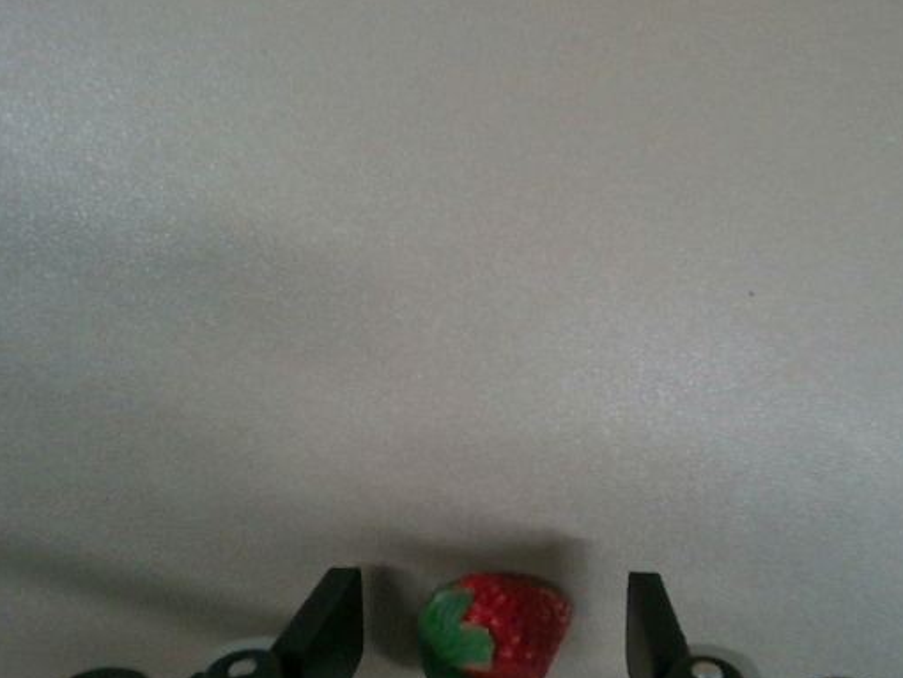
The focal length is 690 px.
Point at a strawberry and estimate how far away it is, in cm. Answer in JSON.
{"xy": [493, 627], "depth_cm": 13.9}
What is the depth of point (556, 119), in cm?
16.4
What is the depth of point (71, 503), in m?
0.149
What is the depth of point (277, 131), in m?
0.154
